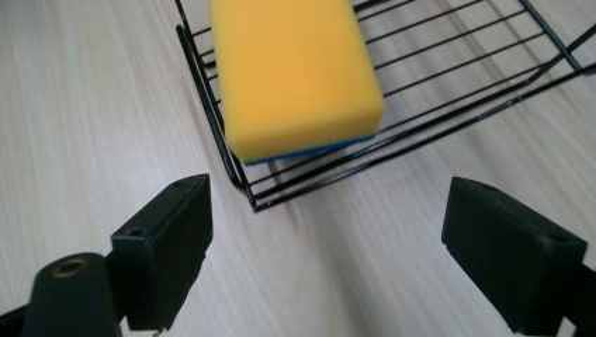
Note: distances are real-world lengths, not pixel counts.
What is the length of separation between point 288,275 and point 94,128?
0.17 meters

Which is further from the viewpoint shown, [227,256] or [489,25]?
[489,25]

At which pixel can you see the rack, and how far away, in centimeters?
(450, 106), 20.1 centimeters

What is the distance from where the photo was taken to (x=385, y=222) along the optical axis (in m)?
0.18

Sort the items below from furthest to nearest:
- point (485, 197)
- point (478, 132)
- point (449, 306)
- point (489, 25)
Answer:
point (489, 25) → point (478, 132) → point (449, 306) → point (485, 197)

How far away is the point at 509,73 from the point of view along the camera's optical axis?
0.20 metres

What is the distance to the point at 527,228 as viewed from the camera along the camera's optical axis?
0.07 meters

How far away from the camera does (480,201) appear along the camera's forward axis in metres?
0.08

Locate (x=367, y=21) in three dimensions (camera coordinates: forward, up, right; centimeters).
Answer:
(22.5, 10.9, 5.2)

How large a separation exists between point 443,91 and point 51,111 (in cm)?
27.8

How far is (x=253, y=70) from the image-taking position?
13.8cm

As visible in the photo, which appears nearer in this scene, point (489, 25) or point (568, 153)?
point (568, 153)

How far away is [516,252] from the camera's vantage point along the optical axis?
0.222ft

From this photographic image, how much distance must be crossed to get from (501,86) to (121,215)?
26.2 cm

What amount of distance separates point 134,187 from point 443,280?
0.20 m

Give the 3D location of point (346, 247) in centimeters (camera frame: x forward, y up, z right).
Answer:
(17.8, -4.6, 2.9)

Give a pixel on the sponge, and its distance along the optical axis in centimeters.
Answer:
(295, 75), 13.6 centimeters

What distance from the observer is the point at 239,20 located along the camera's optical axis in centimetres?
14.8

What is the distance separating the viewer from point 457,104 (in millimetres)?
201
